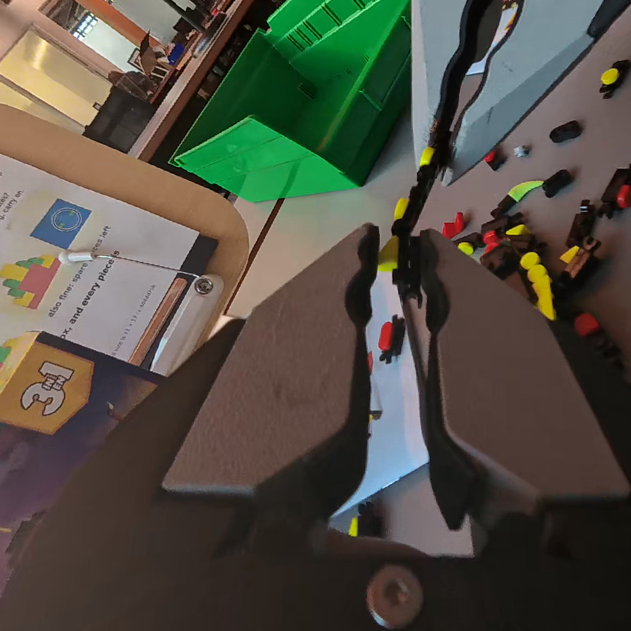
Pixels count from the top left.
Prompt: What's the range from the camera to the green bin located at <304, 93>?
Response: Roughly 60.9 centimetres.

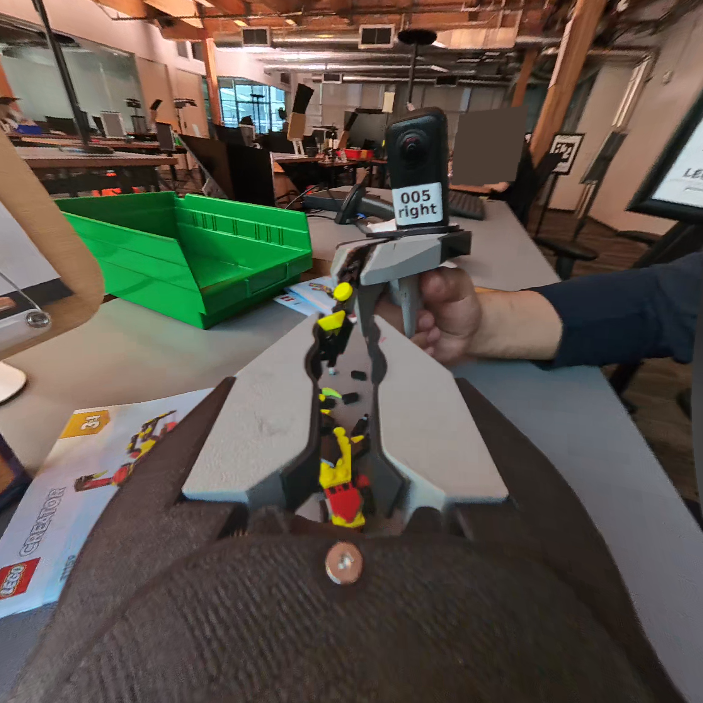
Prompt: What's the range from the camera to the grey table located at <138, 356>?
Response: Roughly 29.9 centimetres.

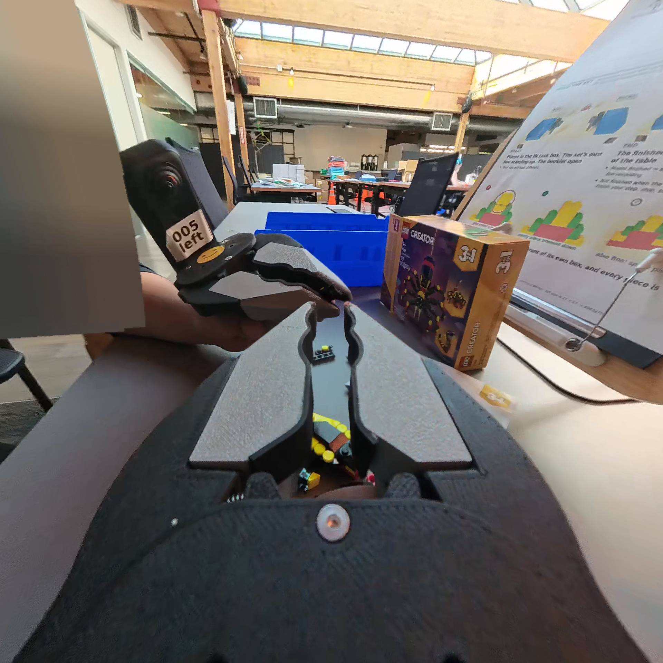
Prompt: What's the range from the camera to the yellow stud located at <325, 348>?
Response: Roughly 32.7 centimetres.

